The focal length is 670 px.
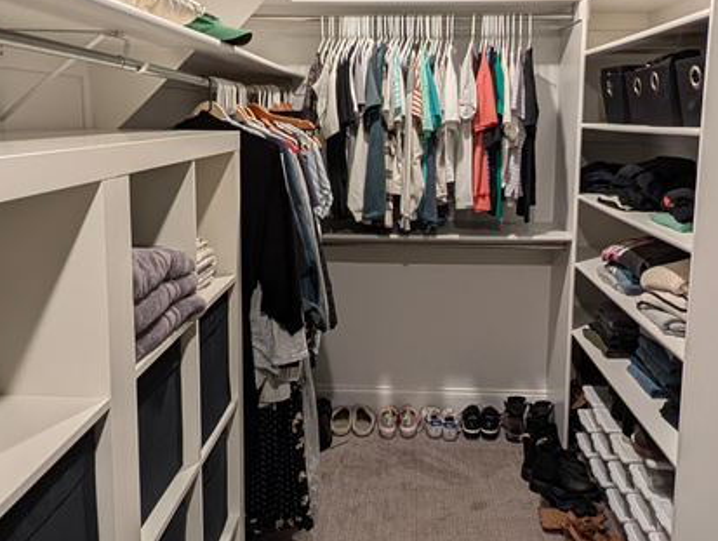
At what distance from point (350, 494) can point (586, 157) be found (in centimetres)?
180

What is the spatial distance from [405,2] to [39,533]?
96.5 inches

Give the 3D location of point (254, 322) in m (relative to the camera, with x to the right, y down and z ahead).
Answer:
(-0.31, 0.14, 2.03)

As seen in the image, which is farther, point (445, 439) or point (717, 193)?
point (445, 439)

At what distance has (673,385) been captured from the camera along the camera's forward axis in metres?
2.11

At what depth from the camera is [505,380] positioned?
11.6ft

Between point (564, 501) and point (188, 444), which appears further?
point (564, 501)

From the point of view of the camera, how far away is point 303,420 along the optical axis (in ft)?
7.70

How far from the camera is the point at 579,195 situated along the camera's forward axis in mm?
2815

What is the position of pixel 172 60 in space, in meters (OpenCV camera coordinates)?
(-0.56, -0.65, 2.00)

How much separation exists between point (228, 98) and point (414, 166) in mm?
838

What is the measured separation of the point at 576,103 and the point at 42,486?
249 cm

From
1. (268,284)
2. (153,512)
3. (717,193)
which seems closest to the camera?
(153,512)

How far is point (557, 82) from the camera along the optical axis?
3.09 m

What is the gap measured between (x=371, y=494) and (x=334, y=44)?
77.4 inches

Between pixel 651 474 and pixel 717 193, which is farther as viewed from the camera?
pixel 651 474

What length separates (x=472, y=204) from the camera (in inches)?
117

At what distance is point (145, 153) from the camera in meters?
1.17

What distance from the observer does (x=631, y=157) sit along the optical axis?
2946 mm

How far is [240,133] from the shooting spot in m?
1.78

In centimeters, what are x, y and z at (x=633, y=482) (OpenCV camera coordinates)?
(94, 70, 235)

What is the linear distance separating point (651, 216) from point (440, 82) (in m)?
1.12

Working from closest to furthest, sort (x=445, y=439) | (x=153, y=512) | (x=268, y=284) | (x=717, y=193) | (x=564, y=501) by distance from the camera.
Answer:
1. (x=153, y=512)
2. (x=717, y=193)
3. (x=268, y=284)
4. (x=564, y=501)
5. (x=445, y=439)
